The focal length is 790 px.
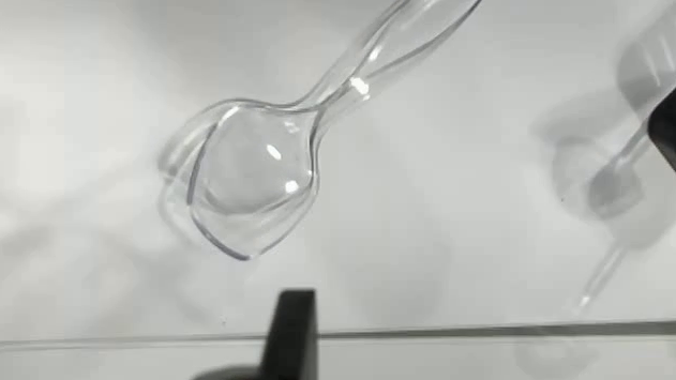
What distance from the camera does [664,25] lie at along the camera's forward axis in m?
0.388

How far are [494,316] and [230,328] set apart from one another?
0.148 meters

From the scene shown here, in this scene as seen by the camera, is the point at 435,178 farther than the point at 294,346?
Yes

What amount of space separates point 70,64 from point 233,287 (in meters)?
0.129

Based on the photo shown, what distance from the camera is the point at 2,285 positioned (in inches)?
13.96

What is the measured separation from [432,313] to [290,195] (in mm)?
111

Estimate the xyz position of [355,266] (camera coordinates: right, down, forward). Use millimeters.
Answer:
(9, 39, 399)

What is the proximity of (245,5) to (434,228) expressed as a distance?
0.147m

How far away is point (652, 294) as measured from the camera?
18.20 inches

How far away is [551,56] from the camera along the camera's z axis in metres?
0.380

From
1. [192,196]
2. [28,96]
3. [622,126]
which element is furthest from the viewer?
[622,126]

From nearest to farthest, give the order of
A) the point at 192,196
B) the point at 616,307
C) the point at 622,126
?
the point at 192,196
the point at 622,126
the point at 616,307

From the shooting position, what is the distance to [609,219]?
42.9cm

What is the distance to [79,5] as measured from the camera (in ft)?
1.037

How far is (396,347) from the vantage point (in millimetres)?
428

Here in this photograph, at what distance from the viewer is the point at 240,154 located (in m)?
0.359

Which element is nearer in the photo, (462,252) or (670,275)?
(462,252)

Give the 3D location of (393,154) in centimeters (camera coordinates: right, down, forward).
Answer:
(2.7, -1.7, 37.9)

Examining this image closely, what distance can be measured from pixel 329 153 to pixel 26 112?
130 mm

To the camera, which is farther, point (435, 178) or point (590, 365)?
point (590, 365)

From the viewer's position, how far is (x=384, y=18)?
13.79 inches

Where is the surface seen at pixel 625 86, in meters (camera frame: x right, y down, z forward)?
(0.146, -0.053, 0.396)

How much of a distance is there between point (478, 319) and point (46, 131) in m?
0.244
